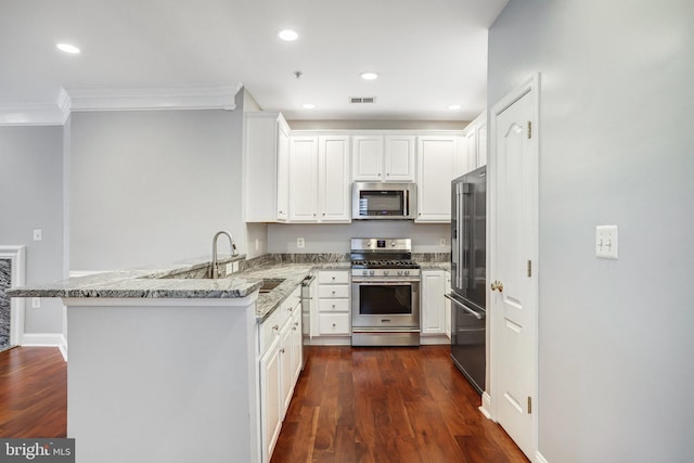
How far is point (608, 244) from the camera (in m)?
1.271
